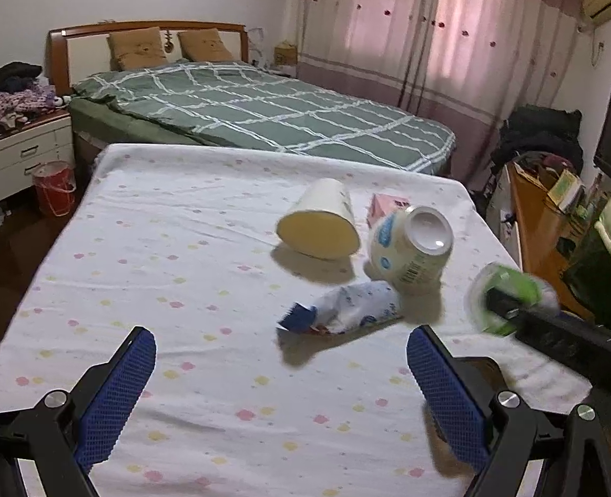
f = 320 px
is there a green-quilted bed here
Yes.

Estimate the distance from the camera to the tipped paper cup. Roughly is fine. Write numbers in words.
Thirty-two centimetres.

Find a wooden cabinet and give the pixel.
(538, 219)

Out of the spot at (251, 266) and the table @ (175, 424), which one is the farther away?
The spot at (251, 266).

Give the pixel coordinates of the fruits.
Not in this picture.

